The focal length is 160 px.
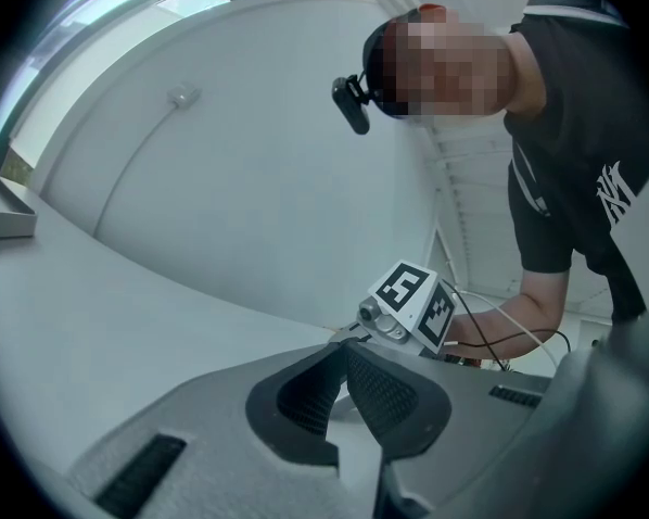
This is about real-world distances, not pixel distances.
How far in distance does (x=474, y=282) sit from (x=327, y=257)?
5.81 meters

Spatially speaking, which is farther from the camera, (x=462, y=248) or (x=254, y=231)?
(x=462, y=248)

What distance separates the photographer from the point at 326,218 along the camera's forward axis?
786 millimetres

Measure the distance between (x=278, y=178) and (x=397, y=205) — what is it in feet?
3.12

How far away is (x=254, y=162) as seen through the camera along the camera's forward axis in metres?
0.55

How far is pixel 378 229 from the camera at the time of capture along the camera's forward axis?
3.470 ft

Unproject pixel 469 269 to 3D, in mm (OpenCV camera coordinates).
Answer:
(3980, 266, 3598)

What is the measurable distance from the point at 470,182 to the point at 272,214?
8.127 ft

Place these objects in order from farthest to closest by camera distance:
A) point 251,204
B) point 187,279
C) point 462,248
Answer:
point 462,248, point 251,204, point 187,279

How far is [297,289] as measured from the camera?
738mm

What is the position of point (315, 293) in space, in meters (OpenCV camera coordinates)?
(-0.046, 0.170, 0.802)

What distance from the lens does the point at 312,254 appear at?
0.76 meters

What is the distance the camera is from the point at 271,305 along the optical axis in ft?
2.18

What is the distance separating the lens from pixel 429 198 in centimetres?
162.7

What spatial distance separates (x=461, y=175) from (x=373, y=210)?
1.74 metres

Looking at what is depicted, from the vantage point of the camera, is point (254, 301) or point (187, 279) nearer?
point (187, 279)

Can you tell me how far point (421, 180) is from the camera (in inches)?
56.67

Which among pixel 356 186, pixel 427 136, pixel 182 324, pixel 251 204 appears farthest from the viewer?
pixel 427 136

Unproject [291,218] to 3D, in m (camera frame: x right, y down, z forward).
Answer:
(-0.140, -0.172, 0.675)

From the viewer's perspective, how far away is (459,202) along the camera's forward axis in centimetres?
200.1

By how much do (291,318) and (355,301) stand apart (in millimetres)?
446

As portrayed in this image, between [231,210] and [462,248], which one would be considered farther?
[462,248]

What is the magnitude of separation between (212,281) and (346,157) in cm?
86.7
